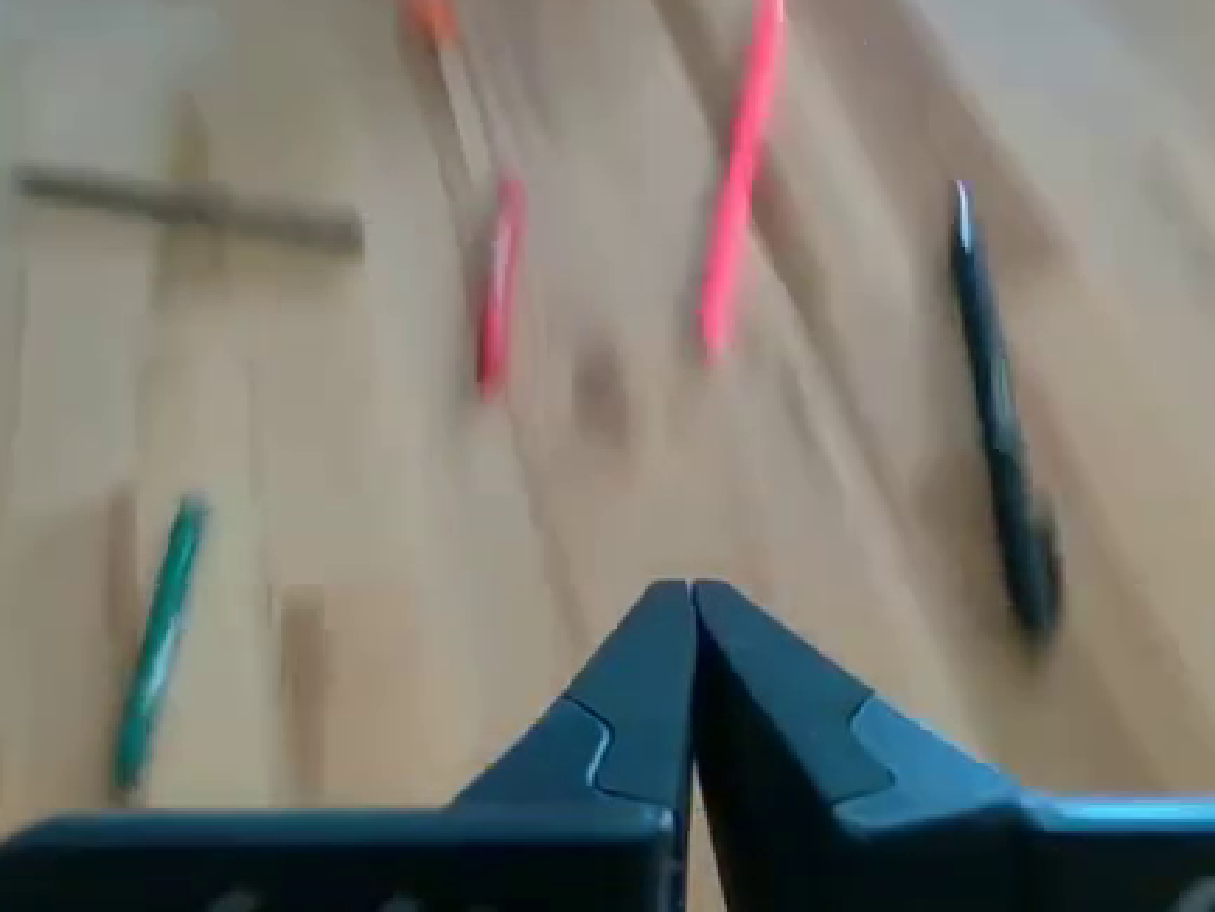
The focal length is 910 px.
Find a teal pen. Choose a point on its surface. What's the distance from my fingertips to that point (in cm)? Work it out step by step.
Where the fingertips would meet: at (699, 617), depth ≈ 10.9 cm
Teal pen: at (161, 641), depth ≈ 26.4 cm
Ahead = object depth - fingertip depth = 26.4 - 10.9 = 15.5 cm
Right of the fingertips ≈ -14.2 cm
Down from the fingertips ≈ 3.4 cm
Total distance = √(ahead² + right² + down²) = √(15.5² + (-14.2)² + 3.4²) = 21.3 cm
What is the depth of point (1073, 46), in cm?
31.1
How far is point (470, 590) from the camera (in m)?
0.259
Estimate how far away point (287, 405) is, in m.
0.296
